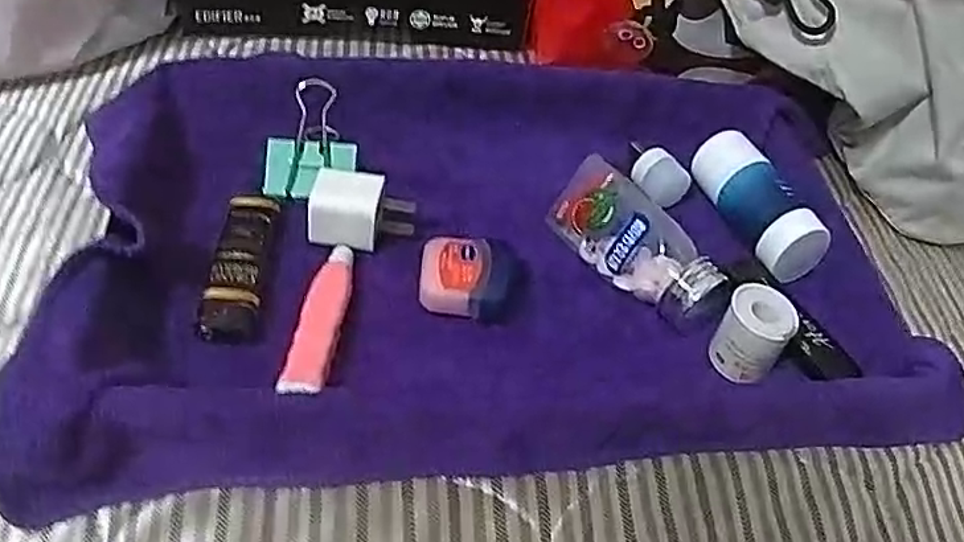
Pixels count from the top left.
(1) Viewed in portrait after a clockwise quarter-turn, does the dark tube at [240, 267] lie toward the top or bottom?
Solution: top
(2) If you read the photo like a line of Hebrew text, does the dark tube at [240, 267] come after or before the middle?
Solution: after
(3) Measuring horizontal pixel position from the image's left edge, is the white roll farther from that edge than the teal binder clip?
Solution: yes
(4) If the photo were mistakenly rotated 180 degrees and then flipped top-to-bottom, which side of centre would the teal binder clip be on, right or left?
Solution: right
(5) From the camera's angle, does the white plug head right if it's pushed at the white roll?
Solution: yes
